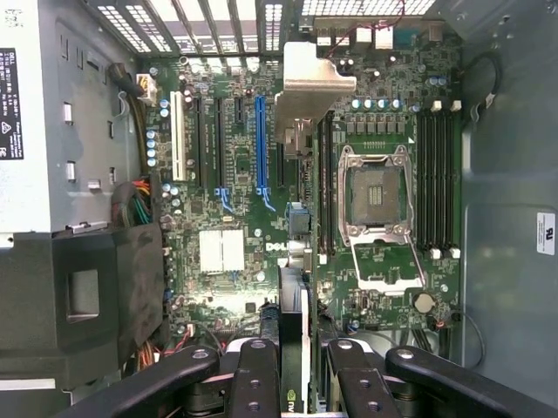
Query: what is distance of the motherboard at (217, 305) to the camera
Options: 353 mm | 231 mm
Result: 353 mm
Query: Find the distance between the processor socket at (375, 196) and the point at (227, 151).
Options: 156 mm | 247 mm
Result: 156 mm
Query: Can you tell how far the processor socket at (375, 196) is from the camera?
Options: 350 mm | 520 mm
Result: 350 mm
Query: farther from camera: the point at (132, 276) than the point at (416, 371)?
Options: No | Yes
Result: Yes
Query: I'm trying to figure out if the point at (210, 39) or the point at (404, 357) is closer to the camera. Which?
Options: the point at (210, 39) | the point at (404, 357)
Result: the point at (404, 357)
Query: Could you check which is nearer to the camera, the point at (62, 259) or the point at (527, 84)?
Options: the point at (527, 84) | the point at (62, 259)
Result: the point at (62, 259)
